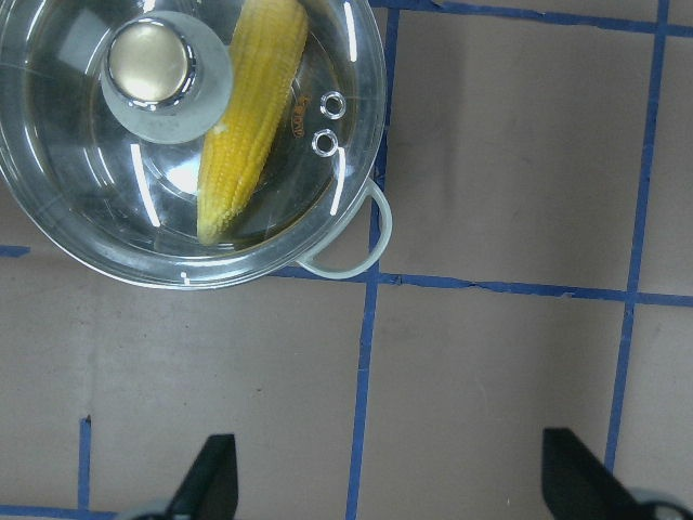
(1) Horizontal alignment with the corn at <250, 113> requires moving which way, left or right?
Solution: left
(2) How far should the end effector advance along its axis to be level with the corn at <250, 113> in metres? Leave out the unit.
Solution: 0.195
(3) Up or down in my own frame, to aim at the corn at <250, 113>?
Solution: up
